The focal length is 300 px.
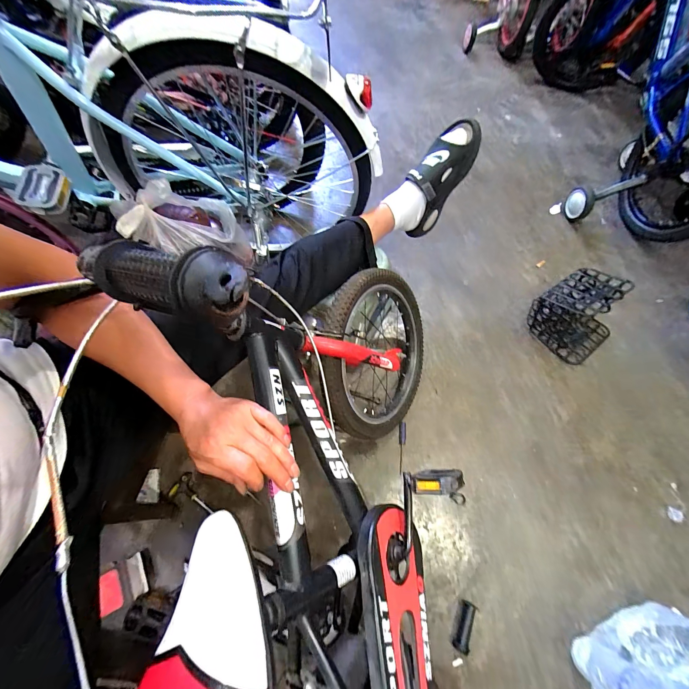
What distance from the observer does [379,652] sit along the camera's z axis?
0.366 meters

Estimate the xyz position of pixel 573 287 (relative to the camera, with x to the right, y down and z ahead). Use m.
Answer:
(0.628, -0.156, 0.815)

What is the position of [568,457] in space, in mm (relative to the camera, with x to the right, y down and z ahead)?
(572, 290, 759)

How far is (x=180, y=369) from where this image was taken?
1.304 ft

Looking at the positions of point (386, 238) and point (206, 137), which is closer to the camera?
point (206, 137)

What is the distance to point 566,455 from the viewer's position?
29.97 inches

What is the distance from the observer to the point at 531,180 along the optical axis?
117.2 cm

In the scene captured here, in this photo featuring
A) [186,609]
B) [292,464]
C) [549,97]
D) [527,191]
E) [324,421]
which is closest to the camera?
[186,609]

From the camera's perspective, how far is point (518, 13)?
1.389 metres

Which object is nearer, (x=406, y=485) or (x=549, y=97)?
(x=406, y=485)

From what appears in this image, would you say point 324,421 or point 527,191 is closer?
point 324,421

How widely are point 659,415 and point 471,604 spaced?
0.698 meters

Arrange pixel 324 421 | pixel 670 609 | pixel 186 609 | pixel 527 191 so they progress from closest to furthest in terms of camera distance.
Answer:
pixel 186 609 → pixel 324 421 → pixel 670 609 → pixel 527 191

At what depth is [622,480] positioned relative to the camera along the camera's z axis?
734 millimetres

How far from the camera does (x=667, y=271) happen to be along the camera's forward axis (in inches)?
38.32

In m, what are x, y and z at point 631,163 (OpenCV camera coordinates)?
(0.995, -0.628, 1.030)

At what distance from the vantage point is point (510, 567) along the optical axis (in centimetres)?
67.4

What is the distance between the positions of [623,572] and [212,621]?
34.27 inches

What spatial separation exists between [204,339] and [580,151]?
1.675 meters

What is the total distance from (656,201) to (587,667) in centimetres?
133.5

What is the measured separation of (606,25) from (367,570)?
2.013 meters

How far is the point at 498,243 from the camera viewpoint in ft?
3.466

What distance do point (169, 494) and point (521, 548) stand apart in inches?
32.89
